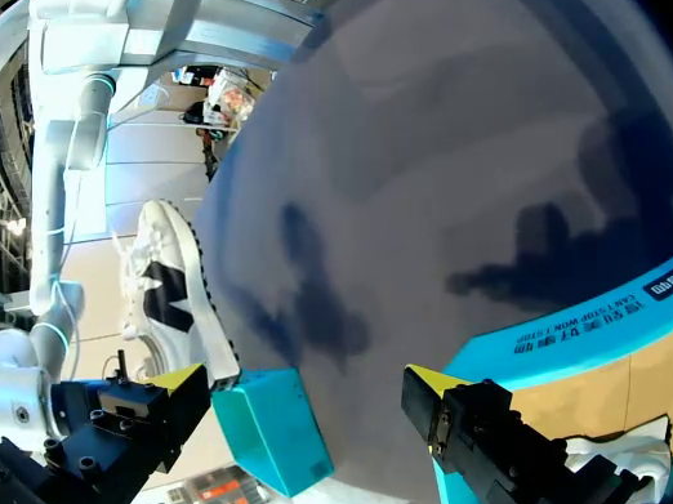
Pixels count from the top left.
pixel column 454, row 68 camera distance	11.0 inches
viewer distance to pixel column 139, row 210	76.2 inches
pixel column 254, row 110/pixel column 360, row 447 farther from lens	pixel column 254, row 110
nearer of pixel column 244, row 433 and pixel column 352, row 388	pixel column 352, row 388
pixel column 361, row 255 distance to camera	16.9 inches
